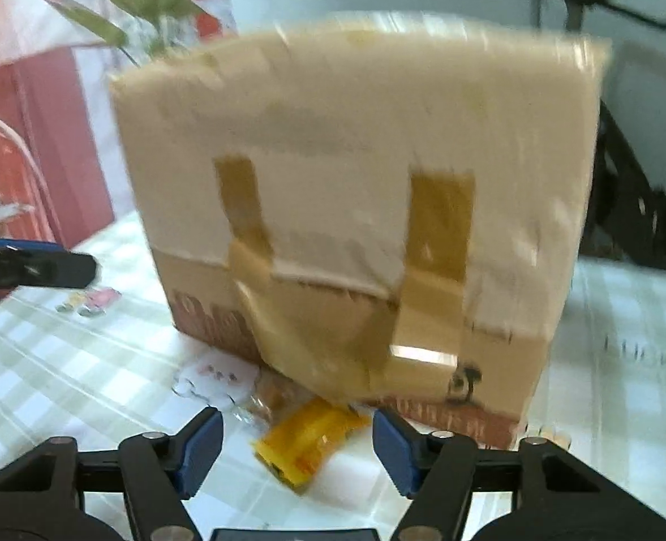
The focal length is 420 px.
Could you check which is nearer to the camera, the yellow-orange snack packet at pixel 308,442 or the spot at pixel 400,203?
Closer: the spot at pixel 400,203

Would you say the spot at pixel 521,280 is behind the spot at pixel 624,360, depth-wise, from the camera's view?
nope

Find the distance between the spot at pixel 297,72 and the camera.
That's 16.7 centimeters.

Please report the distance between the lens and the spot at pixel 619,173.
About 95.1 centimeters from the camera.

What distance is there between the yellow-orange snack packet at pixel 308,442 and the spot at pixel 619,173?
roughly 114.8 centimeters

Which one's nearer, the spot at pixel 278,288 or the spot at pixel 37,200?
It looks like the spot at pixel 278,288 is nearer.

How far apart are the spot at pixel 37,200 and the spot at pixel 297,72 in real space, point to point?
Somewhere around 54.0 centimeters.

